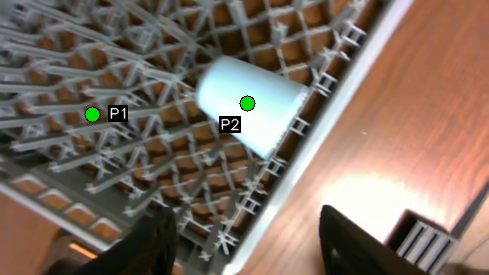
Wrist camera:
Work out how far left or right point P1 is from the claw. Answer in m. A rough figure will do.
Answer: Best guess: 0.23 meters left.
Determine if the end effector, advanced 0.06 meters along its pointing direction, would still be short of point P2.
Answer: Yes
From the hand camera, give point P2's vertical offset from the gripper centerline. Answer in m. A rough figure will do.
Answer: Looks like 0.01 meters up.
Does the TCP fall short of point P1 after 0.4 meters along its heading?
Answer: No
